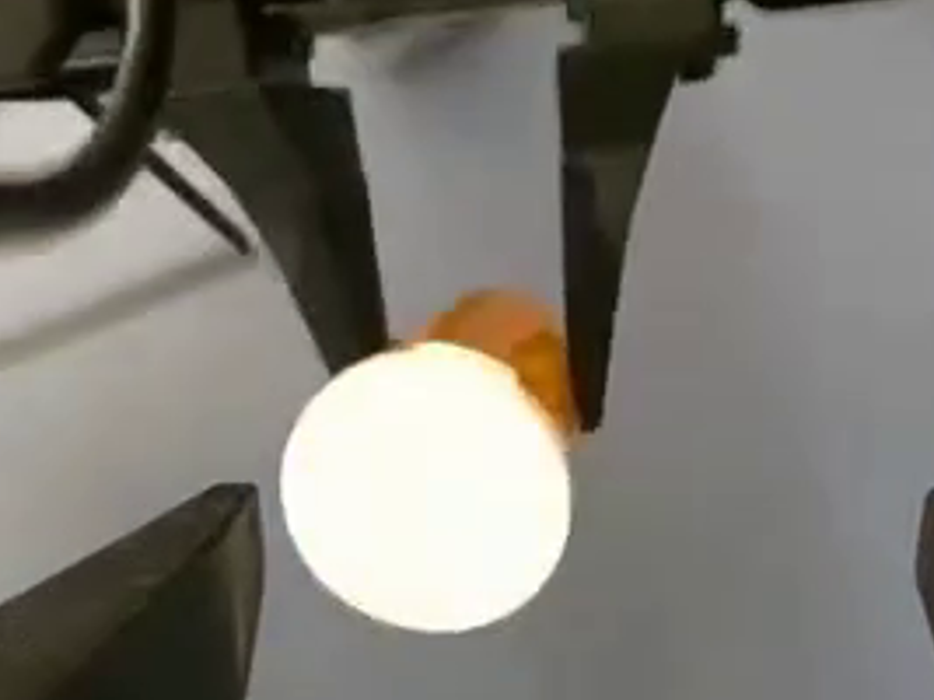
Tell me the distance from the viewpoint to the white cap at (425, 460).
1: 722 millimeters
2: 280 millimeters
3: 174 millimeters
4: 450 millimeters
3: 174 millimeters
To pick up the white cap at (425, 460), how wide is it across?
1: 46 millimeters
2: 100 millimeters
1: 46 millimeters
